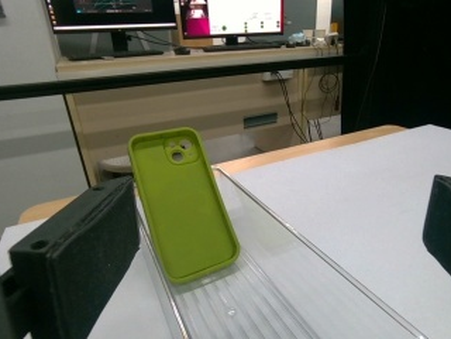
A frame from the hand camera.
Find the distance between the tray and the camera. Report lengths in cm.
About 27.4 centimetres.
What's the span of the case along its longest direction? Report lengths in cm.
About 15.4 centimetres.
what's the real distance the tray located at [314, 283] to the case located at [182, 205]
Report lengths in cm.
About 14.4 centimetres.
